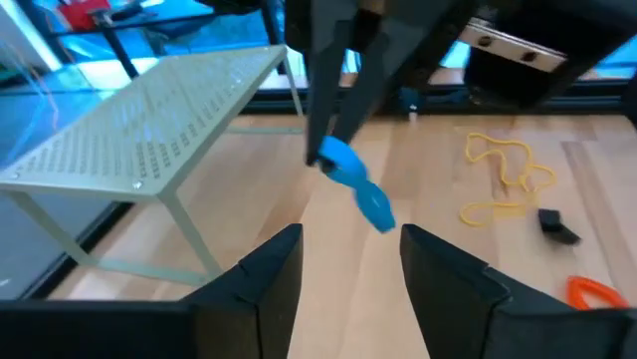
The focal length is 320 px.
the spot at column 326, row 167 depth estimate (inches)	4.5
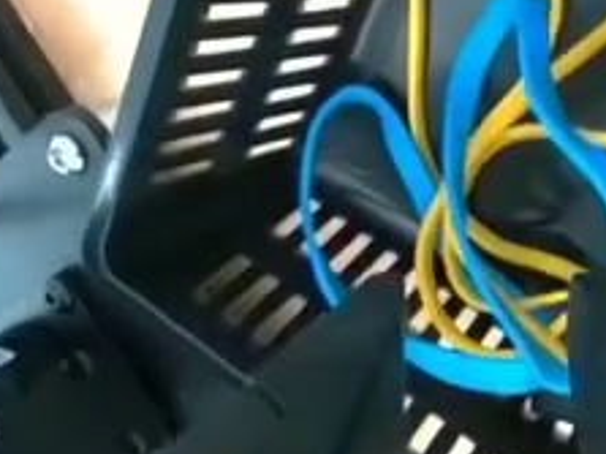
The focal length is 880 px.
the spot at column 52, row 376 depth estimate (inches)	8.1
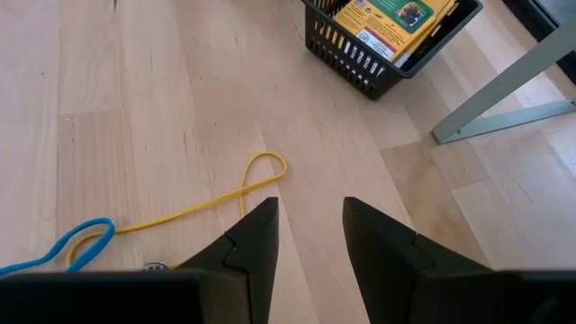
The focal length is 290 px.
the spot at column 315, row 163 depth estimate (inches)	9.1
